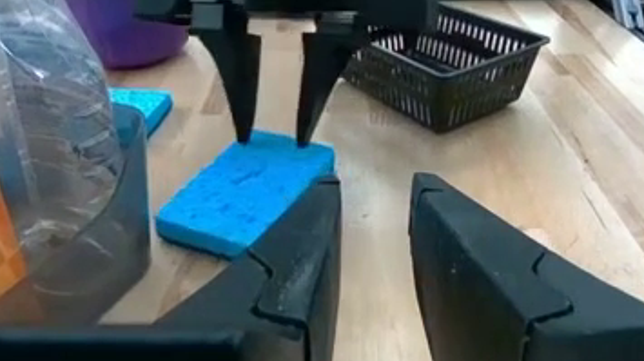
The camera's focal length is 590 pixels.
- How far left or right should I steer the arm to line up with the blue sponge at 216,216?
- left 6.8 cm
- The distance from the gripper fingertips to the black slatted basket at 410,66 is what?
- 31.2 cm
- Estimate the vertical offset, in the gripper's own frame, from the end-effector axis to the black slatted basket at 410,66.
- down 6.6 cm
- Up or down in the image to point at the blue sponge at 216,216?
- down
